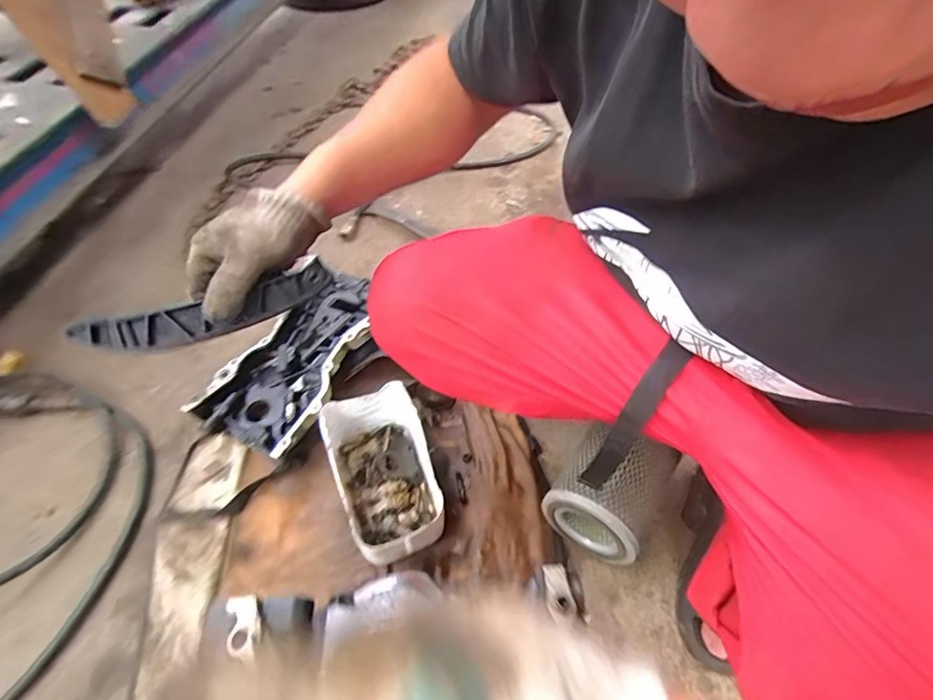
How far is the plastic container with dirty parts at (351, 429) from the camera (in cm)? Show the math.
Edge pixels: (360, 396), (409, 556)
Real size ≈ 22.8 cm
Size in the image = √((409 − 360)² + (556 − 396)²) = 167 px
Focal length ≈ 460 px
Distance = focal length × real size / size in the image = 460 × 22.8 / 167 = 62.8 cm
